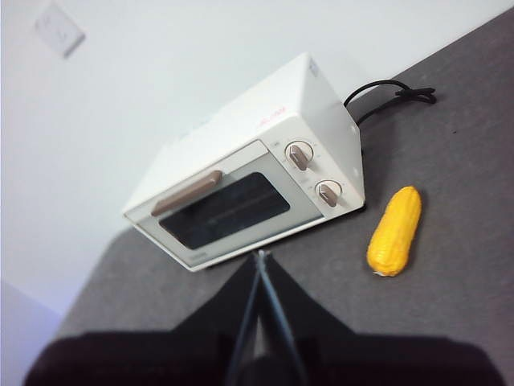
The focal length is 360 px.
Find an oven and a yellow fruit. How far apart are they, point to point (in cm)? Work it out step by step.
Oven: pixel (241, 176), depth ≈ 51.5 cm
Yellow fruit: pixel (396, 232), depth ≈ 43.9 cm
Offset across the image ≈ 20.4 cm
Depth offset = 51.5 - 43.9 = 7.6 cm
Straight-line distance = sqrt(offset across the image^2 + depth offset^2) = sqrt(20.4^2 + 7.6^2) = 21.8 cm
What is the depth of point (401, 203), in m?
0.466
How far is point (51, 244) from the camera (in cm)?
125.6
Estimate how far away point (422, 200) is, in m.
0.496
